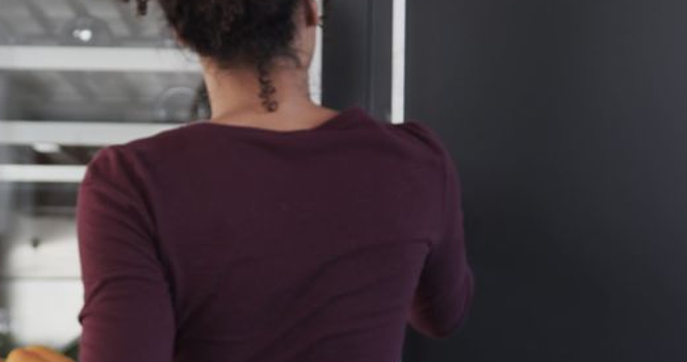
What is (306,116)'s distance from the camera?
1.42 metres

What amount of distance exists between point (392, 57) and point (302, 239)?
3.65 ft

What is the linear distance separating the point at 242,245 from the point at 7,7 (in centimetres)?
134

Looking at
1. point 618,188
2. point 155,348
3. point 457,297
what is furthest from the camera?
point 618,188

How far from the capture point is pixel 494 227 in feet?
7.92

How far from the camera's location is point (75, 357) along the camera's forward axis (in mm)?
1826

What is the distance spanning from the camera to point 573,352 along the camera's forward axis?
7.92 feet

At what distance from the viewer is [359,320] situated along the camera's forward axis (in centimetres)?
137

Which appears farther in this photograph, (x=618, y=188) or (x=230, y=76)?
(x=618, y=188)

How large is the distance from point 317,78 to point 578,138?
44 centimetres

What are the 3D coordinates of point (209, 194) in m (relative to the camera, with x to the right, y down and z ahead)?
(-0.12, 0.01, 1.32)

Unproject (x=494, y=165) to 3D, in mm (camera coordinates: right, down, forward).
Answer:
(246, -25, 2419)

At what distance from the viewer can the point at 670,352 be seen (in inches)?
94.8

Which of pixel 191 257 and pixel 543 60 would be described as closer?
pixel 191 257

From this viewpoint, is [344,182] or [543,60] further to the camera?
[543,60]

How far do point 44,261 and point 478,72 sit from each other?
80 cm

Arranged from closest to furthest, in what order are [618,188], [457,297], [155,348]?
[155,348]
[457,297]
[618,188]

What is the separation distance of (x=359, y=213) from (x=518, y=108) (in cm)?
109

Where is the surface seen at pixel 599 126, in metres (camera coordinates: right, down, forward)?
(0.42, -0.09, 2.41)

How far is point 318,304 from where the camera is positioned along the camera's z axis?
135cm

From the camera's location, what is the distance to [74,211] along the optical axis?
253 centimetres

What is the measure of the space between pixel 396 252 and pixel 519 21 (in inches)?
43.3

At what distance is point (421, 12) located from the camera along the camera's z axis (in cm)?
242
